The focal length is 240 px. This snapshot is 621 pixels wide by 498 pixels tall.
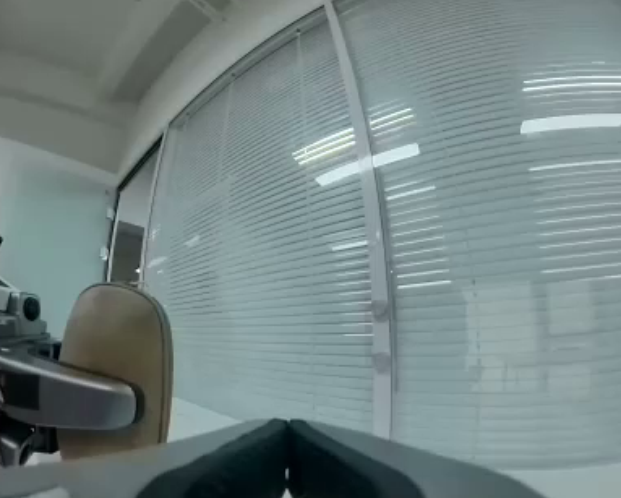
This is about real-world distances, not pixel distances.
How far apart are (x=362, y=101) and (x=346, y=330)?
0.60m

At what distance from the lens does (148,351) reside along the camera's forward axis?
4.73 inches

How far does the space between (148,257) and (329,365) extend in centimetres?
116.7

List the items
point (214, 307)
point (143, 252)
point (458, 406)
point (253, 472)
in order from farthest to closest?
1. point (143, 252)
2. point (214, 307)
3. point (458, 406)
4. point (253, 472)

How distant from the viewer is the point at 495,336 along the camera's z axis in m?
0.36

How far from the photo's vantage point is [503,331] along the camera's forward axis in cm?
35.8

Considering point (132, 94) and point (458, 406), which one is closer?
point (458, 406)

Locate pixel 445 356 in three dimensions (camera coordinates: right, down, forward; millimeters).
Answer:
(250, 185, 390)

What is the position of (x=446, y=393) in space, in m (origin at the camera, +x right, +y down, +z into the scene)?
(0.255, 0.250, 0.366)

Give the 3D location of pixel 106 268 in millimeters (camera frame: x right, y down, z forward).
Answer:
(-1824, 102, 1775)

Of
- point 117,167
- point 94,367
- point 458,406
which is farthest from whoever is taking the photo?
point 117,167

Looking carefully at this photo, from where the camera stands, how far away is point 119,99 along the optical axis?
6.901 feet

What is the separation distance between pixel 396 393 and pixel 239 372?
0.44m

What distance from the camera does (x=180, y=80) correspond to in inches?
62.92

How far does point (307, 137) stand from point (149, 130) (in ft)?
5.54

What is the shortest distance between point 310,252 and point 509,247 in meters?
0.42

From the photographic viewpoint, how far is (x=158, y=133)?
1537 millimetres

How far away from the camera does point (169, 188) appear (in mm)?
1210

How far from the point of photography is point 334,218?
592 millimetres

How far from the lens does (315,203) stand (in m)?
0.64

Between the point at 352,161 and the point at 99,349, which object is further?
the point at 352,161

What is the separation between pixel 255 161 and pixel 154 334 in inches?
31.27
